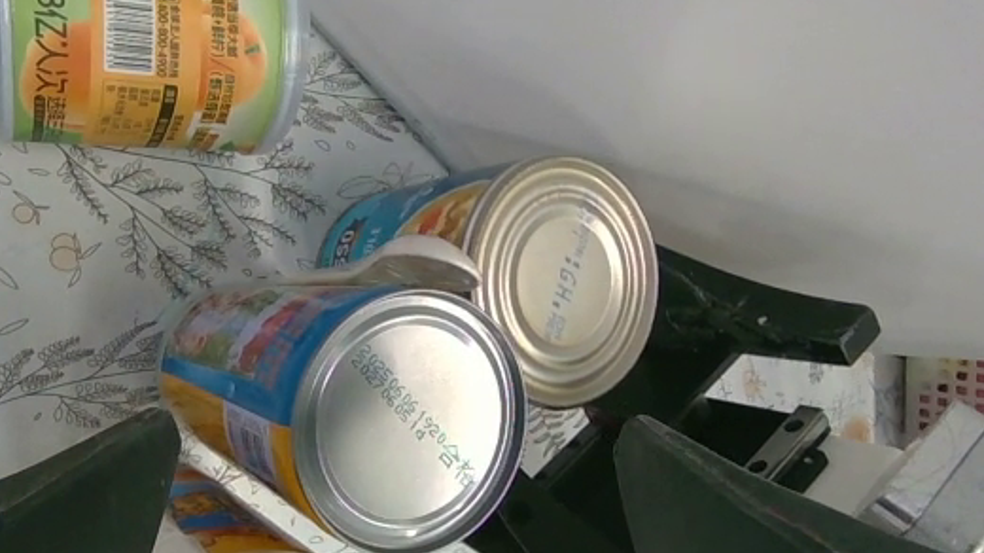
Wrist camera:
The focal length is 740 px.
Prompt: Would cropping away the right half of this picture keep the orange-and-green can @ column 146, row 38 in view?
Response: Yes.

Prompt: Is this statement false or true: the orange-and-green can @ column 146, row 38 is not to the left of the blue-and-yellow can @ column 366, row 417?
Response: False.

